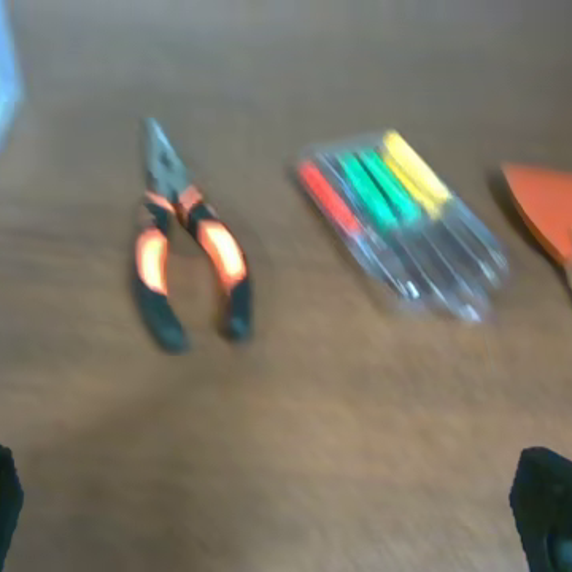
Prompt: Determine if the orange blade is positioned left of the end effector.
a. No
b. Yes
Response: a

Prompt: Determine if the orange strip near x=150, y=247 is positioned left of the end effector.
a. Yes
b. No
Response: a

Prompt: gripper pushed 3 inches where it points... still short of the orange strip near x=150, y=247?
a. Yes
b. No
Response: a

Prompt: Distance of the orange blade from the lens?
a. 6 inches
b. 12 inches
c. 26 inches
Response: b

